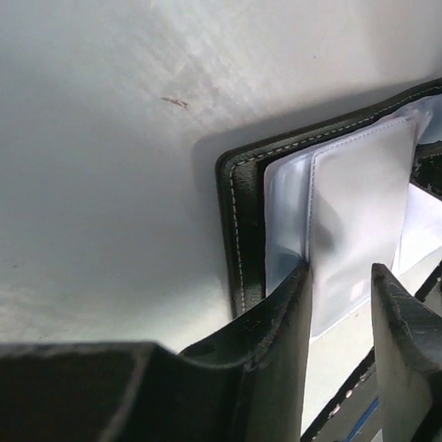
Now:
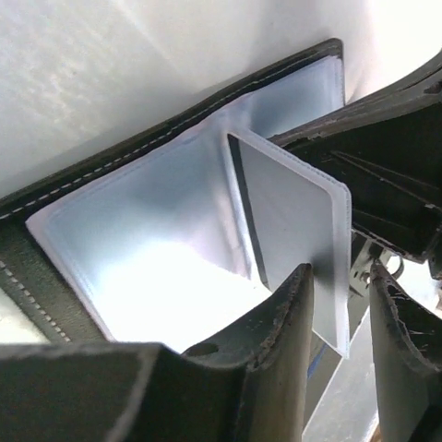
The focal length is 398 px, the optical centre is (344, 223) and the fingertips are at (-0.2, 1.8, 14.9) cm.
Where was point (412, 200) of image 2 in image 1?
out of view
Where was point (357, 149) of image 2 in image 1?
out of view
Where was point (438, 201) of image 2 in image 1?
out of view
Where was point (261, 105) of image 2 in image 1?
[436, 111]
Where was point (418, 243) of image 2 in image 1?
out of view
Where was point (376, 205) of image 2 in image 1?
out of view
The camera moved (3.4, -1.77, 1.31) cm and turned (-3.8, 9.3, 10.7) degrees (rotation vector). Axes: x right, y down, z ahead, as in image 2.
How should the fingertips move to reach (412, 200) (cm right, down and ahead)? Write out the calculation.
Match in image 1: out of view, so can't triangulate
Estimated depth: about 15.5 cm
Right of the camera = (x - centre x) * depth / focal length = (412 - 344) * 15.5 / 398 = 2.6 cm
Down from the camera = (y - centre y) * depth / focal length = (200 - 223) * 15.5 / 398 = -0.9 cm
From the fingertips = (right, down, depth) - fingertips = (2.6, -0.9, 15.5) - (-0.2, 1.8, 14.9) = (2.8, -2.7, 0.6) cm
Is that point where the fingertips would close? no
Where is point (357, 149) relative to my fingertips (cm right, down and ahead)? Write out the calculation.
Match in image 1: out of view, so can't triangulate
Estimated depth: about 14.9 cm
Right of the camera = (x - centre x) * depth / focal length = (357 - 344) * 14.9 / 398 = 0.5 cm
Down from the camera = (y - centre y) * depth / focal length = (149 - 223) * 14.9 / 398 = -2.8 cm
From the fingertips = (right, down, depth) - fingertips = (0.5, -2.8, 14.9) - (-0.2, 1.8, 14.9) = (0.7, -4.6, 0.0) cm
Is that point where the fingertips would close? no
